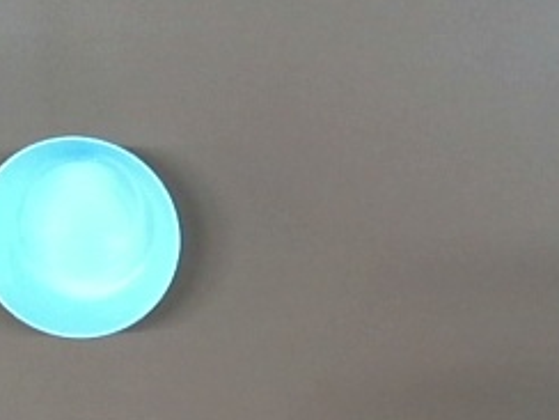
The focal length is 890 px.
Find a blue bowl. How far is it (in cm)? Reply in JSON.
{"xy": [79, 237], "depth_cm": 55.9}
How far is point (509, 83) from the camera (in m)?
0.56
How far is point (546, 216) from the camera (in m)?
0.58
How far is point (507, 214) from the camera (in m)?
0.57
